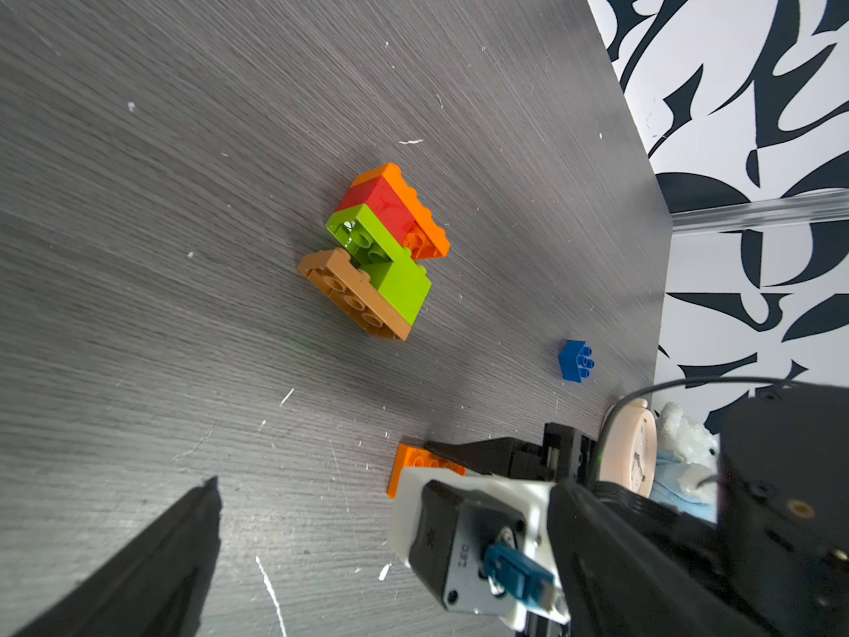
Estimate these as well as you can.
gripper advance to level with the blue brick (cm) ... 25.7
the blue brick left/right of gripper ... right
